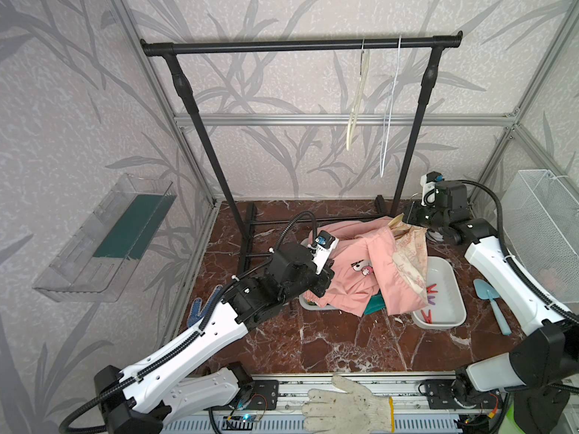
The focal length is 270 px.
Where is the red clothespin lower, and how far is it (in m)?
(427, 318), 0.882 m
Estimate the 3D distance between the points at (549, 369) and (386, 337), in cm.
48.3
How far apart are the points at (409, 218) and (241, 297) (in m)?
0.450
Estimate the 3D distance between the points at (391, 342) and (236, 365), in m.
0.452
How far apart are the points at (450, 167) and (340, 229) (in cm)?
59.0
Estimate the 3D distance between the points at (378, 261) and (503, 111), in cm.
73.3
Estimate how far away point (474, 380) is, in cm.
63.3
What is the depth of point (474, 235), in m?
0.549
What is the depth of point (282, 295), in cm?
53.3
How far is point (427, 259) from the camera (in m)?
0.932
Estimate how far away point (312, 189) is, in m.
1.224
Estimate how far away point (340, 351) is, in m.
0.825
